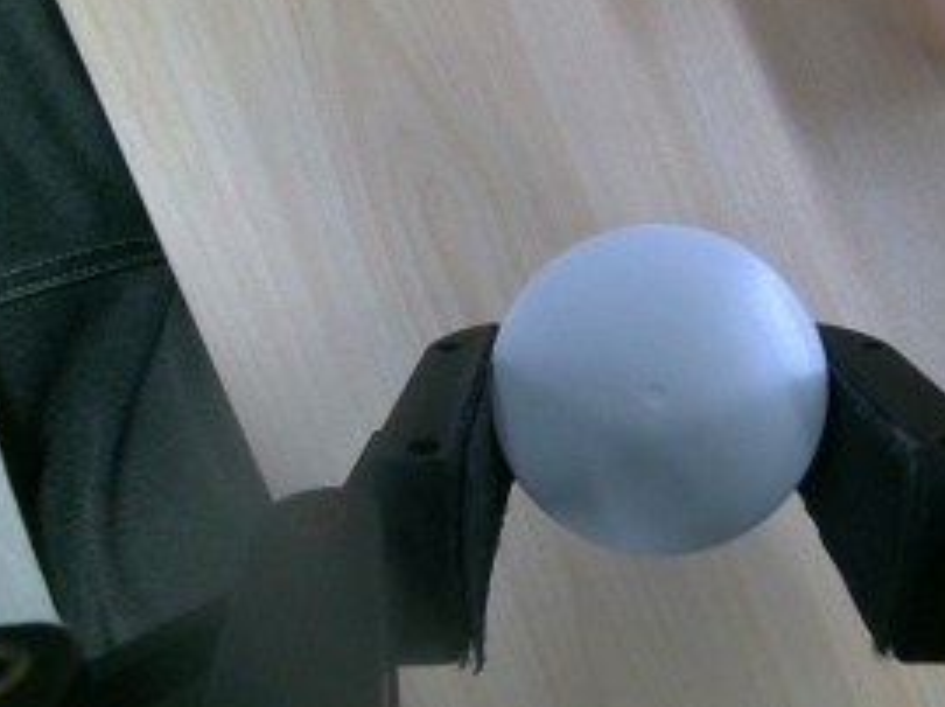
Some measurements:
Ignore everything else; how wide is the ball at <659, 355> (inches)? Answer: Roughly 1.6 inches.
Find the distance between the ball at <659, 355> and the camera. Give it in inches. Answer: Roughly 3.5 inches.
